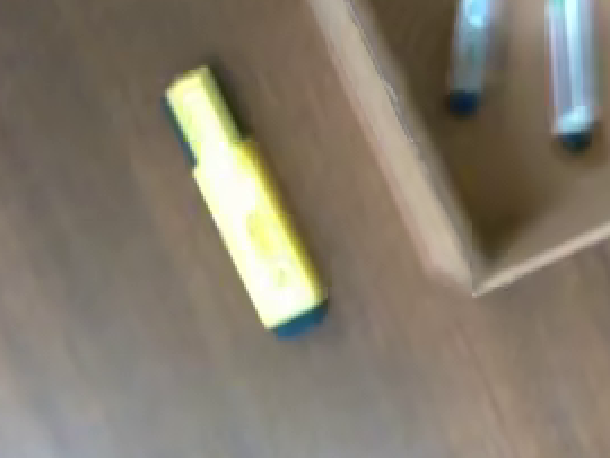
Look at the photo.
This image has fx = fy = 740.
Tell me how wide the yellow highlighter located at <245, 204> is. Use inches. Approx. 1 in.
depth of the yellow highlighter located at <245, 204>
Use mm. Approx. 306 mm.
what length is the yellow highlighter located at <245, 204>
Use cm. Approx. 12 cm.
